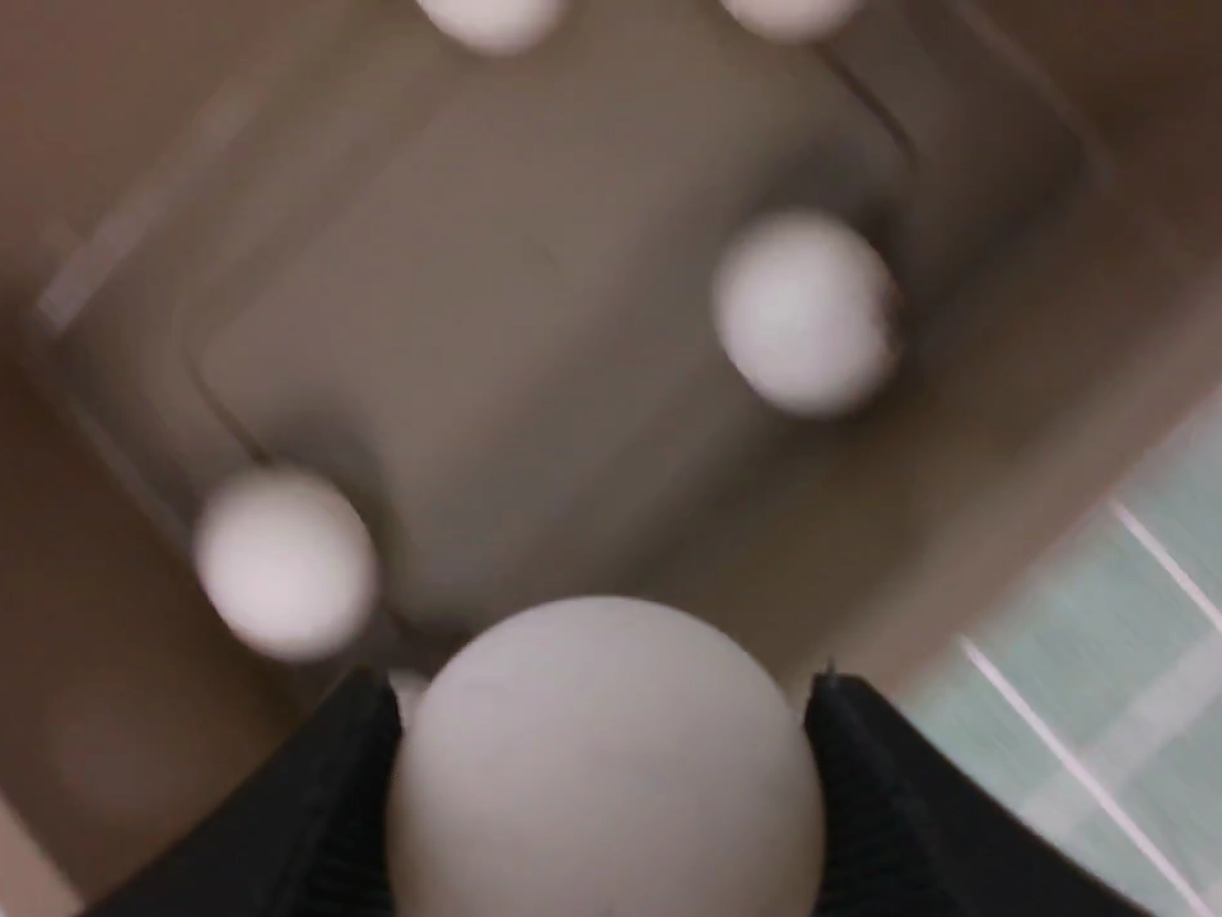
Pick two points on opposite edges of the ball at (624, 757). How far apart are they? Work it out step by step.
Actual size ≈ 3.5 cm
Edge pixels: (397, 757), (812, 757)
Apparent size = 812 - 397 = 415 px
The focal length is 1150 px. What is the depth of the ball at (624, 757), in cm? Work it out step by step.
Distance from the camera = focal length · actual size / apparent size = 1150 · 3.5 / 415 = 9.7 cm
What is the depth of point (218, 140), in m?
0.29
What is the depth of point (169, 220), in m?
0.30
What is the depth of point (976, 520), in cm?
18.6
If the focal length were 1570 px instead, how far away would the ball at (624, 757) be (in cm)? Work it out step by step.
Distance from the camera = focal length · actual size / apparent size = 1570 · 3.5 / 415 = 13.2 cm
